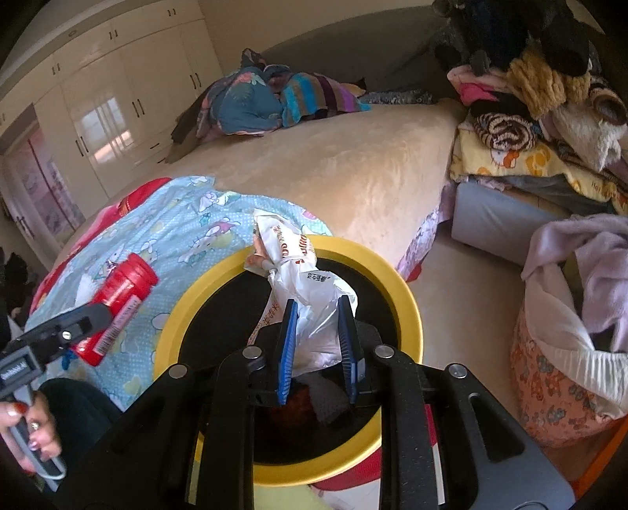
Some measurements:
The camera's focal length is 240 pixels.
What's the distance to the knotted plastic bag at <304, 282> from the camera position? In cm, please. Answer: 13.9 cm
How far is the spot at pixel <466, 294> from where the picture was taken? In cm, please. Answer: 65.1 cm
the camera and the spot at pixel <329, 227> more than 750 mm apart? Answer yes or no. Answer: No
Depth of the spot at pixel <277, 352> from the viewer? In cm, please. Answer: 7.6 cm
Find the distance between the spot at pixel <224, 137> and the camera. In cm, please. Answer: 136.0 cm
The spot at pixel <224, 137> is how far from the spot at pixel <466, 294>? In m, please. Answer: 1.543 m
